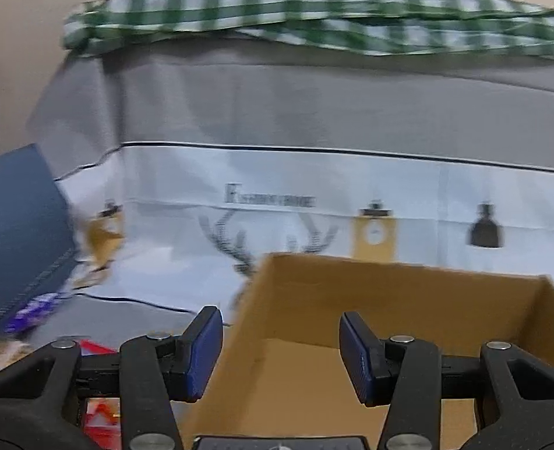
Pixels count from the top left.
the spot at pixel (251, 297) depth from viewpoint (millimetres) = 339
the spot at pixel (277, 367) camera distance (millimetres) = 404
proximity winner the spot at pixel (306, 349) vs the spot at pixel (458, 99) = spot at pixel (306, 349)
